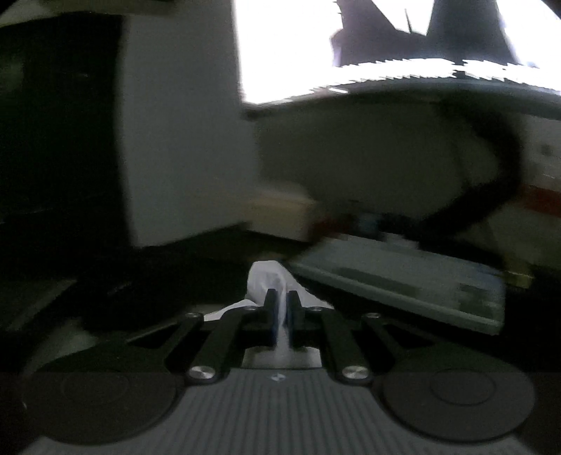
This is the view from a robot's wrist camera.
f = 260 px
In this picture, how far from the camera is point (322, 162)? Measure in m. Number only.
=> 0.628
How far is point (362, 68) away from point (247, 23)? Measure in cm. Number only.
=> 25.0
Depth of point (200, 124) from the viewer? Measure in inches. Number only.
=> 34.9
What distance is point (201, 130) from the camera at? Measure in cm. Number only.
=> 88.9
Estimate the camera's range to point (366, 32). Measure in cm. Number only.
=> 24.9
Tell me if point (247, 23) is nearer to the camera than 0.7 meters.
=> Yep
